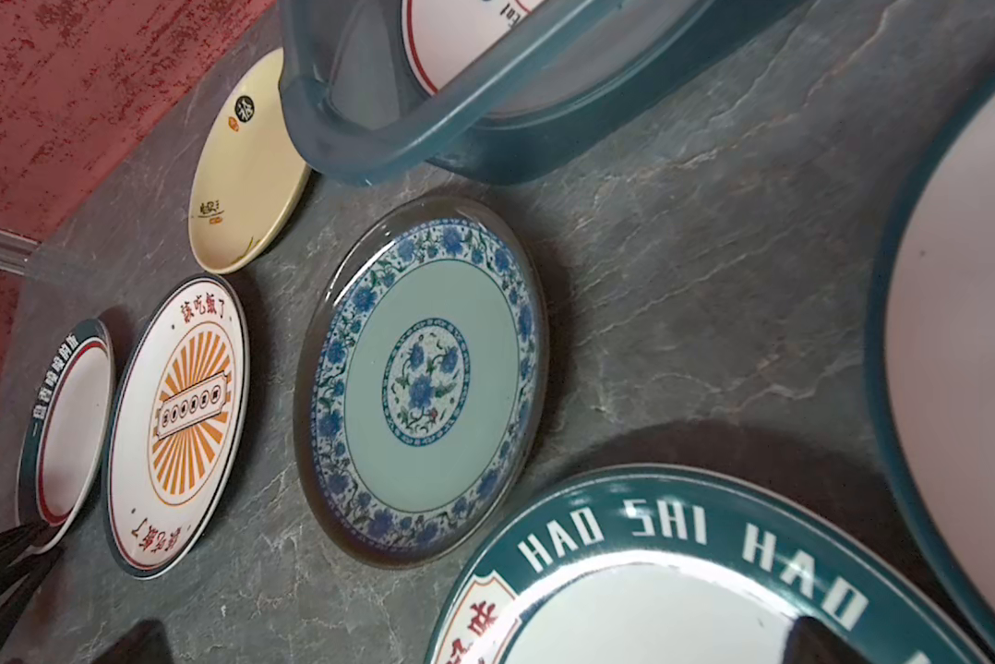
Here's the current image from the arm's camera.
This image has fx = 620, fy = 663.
If you had to move the plastic bin seen at x=321, y=82 by hand to line it up with the gripper, which sideways direction in the image would you move it? Return JSON.
=> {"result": "right"}
gripper needs to back off from the plastic bin seen at x=321, y=82 — up or down in the frame? Return JSON.
=> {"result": "down"}
